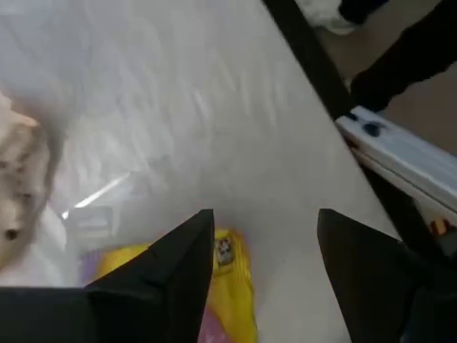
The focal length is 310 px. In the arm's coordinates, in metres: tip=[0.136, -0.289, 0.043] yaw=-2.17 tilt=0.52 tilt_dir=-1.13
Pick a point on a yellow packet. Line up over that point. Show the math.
Yellow packet: pixel (228, 279)
Where the gripper would land: (234, 221)
Offset right in the image ≈ -0.005 m
Offset up in the image ≈ -0.026 m
Image right, in the arm's axes = (cos(yaw), sin(yaw)) = (cos(-2.17), sin(-2.17)) = (-0.564, -0.826)
Image up, in the arm's axes = (-sin(yaw), cos(yaw)) = (0.826, -0.564)
Move = offset right × image right + offset up × image up = -0.005 × (-0.564, -0.826) + (-0.026) × (0.826, -0.564) = (-0.019, 0.019) m
New position = tip + move = (0.136, -0.289) + (-0.019, 0.019) = (0.117, -0.270) m
Distance to move = √((-0.019)² + 0.019²) = 0.027 m
Lined up to begin with (within 0.02 m)? 0.027 ≥ 0.02, so no
